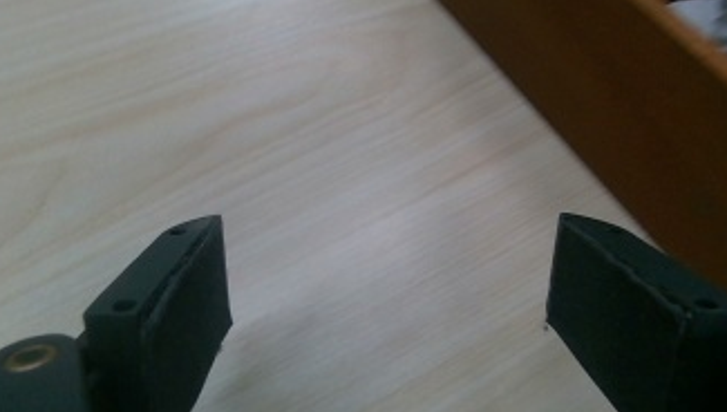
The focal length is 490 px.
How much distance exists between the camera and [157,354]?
0.069 m

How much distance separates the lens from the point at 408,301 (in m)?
0.140

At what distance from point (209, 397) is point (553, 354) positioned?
9.4 centimetres

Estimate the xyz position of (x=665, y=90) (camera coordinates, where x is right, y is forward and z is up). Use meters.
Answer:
(0.079, 0.131, 0.030)

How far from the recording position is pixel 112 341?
66 mm

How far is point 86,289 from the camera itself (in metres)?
0.131

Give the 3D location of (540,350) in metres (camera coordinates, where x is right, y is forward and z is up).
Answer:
(0.050, 0.138, -0.041)

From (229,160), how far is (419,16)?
0.320 ft

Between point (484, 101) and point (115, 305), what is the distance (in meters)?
0.145

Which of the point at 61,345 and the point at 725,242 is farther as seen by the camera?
the point at 725,242

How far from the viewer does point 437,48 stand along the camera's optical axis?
188 mm

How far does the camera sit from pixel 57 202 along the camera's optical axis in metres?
0.141

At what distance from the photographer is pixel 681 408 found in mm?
61

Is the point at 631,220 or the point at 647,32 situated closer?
the point at 647,32

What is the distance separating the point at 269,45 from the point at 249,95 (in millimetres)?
24

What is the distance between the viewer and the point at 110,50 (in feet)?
0.559

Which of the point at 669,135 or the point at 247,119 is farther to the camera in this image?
the point at 247,119

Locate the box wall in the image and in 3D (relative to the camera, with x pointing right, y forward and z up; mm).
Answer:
(627,104), at (76, 143, 29)
